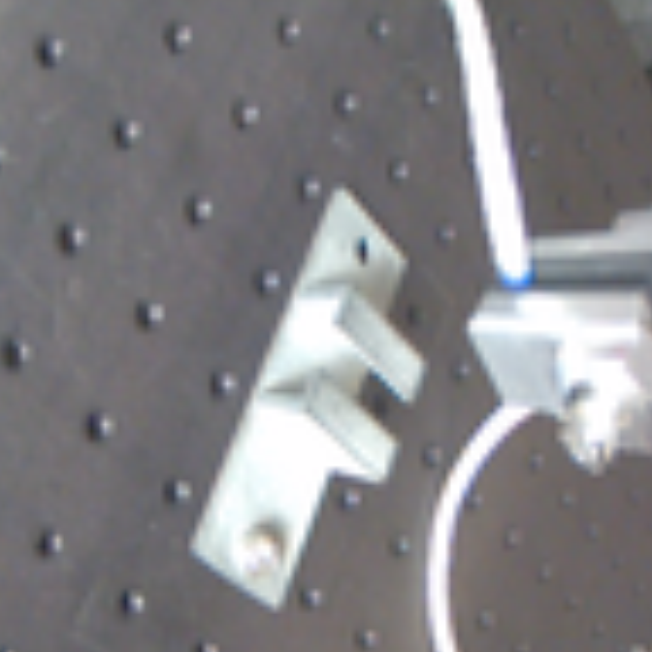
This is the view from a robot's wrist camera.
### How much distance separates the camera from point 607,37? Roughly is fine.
Roughly 0.30 m

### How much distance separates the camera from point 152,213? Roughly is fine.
Roughly 0.18 m

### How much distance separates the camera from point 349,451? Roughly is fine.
Roughly 0.18 m

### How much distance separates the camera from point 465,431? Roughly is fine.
Roughly 0.24 m

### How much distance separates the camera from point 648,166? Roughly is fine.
Roughly 0.32 m

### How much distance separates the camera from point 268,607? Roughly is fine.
Roughly 0.20 m

